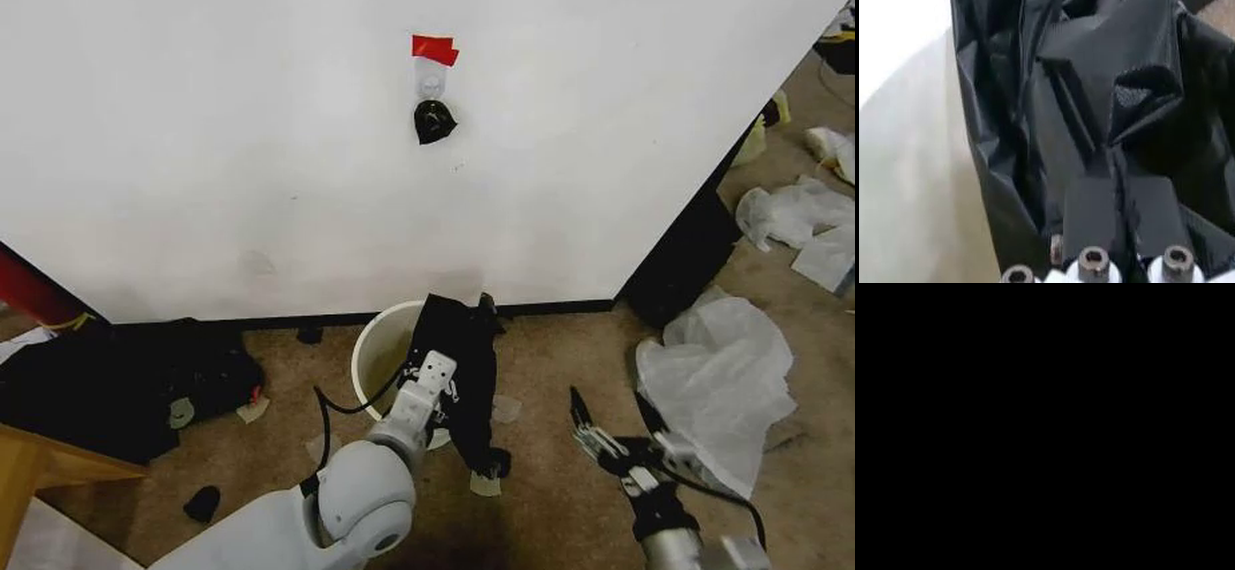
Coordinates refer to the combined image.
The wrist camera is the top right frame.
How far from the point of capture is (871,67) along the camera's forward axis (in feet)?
1.188

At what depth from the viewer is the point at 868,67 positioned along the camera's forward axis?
1.184 ft

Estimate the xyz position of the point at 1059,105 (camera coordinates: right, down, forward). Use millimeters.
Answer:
(5, -10, 147)

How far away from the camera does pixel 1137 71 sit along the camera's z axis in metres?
0.130

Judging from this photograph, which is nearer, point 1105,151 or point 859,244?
point 1105,151

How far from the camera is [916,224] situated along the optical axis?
243mm

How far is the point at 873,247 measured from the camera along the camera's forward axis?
0.223 meters

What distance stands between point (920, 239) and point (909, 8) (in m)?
0.173

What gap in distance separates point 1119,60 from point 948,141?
0.141 meters

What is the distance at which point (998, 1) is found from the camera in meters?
0.194

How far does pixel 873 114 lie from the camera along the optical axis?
8.57 inches

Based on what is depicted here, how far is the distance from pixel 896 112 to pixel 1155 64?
0.514 ft

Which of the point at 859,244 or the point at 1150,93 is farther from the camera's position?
the point at 859,244

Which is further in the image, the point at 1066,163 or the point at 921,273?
the point at 921,273

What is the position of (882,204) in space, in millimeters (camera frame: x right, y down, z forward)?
(-94, 28, 223)

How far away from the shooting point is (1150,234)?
0.100 m

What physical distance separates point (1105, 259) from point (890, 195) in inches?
6.87
